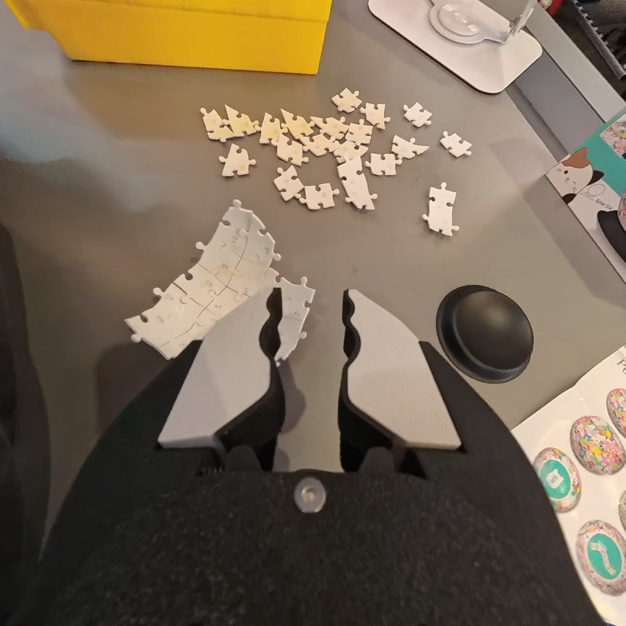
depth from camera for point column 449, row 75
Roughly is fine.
~35 centimetres

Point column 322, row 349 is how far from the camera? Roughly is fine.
~22 centimetres

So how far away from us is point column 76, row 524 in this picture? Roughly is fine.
~5 centimetres

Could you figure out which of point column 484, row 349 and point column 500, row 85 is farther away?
Point column 500, row 85

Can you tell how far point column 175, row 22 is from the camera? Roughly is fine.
~25 centimetres

